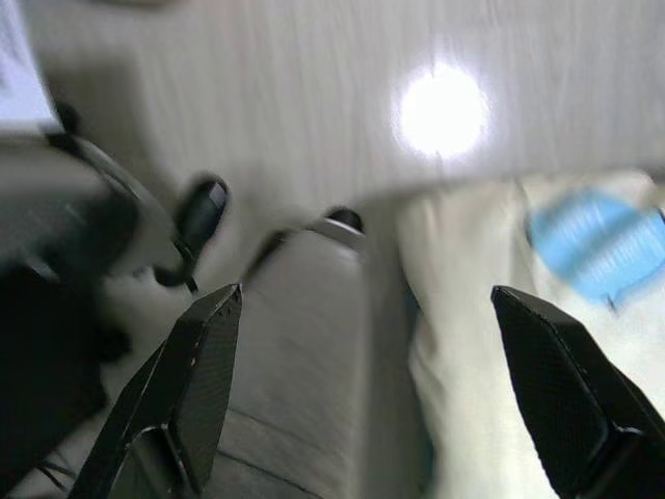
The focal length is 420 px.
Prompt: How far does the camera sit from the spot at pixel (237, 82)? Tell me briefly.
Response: I'd estimate 61.3 centimeters.

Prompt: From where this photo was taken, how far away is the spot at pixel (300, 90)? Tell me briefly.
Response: Estimated at 60.8 centimeters.

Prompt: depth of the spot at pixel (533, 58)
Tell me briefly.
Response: The depth is 58.0 centimeters.

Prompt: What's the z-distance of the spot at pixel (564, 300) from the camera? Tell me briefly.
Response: Roughly 30.4 centimeters.

